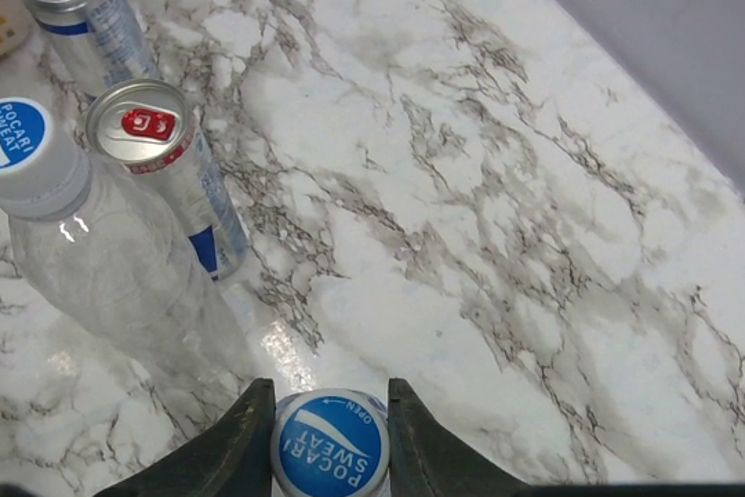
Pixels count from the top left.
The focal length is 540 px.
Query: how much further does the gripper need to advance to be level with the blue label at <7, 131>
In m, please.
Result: 0.066m
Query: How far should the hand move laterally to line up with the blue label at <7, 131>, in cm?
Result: left: 9.7cm
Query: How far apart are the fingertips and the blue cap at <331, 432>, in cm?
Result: 2.5cm
